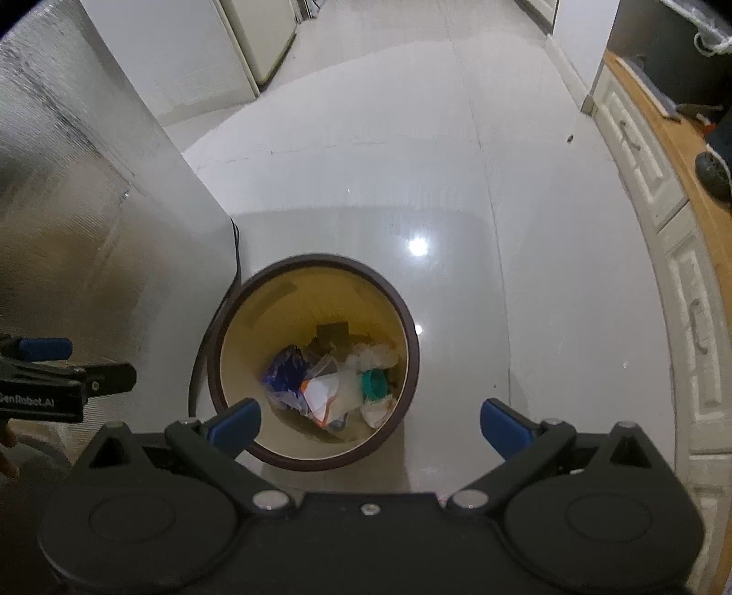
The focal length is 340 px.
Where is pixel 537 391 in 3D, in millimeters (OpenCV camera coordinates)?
(300, 134, 566)

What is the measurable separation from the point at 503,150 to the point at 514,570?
0.89 meters

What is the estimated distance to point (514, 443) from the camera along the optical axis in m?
0.10

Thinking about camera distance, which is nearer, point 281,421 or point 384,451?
point 281,421

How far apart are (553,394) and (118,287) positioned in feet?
2.40

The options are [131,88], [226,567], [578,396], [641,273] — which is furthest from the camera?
[641,273]

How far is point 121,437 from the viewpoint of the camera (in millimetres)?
69

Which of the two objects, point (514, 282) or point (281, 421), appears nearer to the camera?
point (281, 421)

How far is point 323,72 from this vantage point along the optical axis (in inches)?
36.70

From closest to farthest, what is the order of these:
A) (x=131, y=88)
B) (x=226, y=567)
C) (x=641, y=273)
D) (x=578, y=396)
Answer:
(x=226, y=567) < (x=131, y=88) < (x=578, y=396) < (x=641, y=273)

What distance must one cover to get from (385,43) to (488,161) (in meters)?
0.72

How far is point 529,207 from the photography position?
2.236 ft

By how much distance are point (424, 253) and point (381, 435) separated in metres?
0.43

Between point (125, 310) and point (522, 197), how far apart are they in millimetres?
801

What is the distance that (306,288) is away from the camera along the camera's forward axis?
0.46 m

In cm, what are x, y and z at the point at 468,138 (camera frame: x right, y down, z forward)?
(24.1, -45.8, 76.2)

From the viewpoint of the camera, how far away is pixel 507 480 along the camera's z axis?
6.2cm

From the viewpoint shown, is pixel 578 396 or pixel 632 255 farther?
pixel 632 255

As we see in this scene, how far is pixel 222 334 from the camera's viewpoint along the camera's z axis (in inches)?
15.44

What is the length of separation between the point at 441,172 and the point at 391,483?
66.6 centimetres

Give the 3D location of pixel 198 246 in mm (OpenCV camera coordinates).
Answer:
(-315, -128, 544)

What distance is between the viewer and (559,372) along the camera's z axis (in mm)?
570

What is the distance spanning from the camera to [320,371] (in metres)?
0.51
